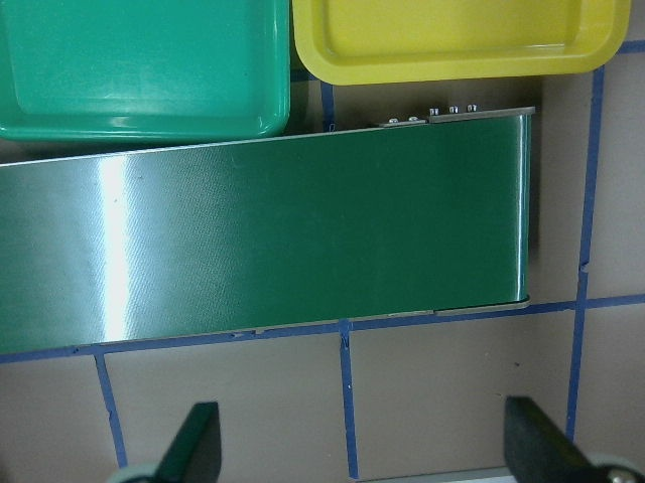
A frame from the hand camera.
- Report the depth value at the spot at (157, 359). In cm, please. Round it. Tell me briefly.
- 47 cm, roughly.
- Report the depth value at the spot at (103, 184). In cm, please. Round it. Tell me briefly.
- 35 cm, roughly.
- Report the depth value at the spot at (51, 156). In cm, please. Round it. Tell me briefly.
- 41 cm, roughly.
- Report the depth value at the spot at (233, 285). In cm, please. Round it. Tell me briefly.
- 37 cm, roughly.
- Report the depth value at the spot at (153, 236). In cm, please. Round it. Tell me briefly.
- 36 cm, roughly.
